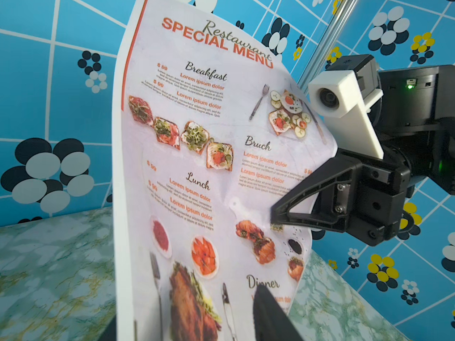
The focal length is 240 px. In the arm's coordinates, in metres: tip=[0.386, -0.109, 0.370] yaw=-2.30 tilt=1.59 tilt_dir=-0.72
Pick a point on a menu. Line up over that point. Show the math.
Menu: pixel (221, 138)
Spot straight below the gripper: (180, 327)
Gap right in the picture: about 0.016 m
Gap up in the picture: about 0.135 m
Picture right, in the arm's axes = (cos(yaw), sin(yaw)) = (cos(-2.30), sin(-2.30)) = (-0.666, -0.746)
Picture up, in the arm's axes = (-sin(yaw), cos(yaw)) = (0.746, -0.666)
Move = gap right * picture right + gap up * picture up = 0.016 * (-0.666, -0.746) + 0.135 * (0.746, -0.666) = (0.090, -0.102) m
Target = tip + move = (0.386, -0.109) + (0.090, -0.102) = (0.476, -0.211) m
Length of the move = sqrt(0.090^2 + (-0.102)^2) = 0.136 m
Already lined up (within 0.02 m)? 0.136 >= 0.02, so no
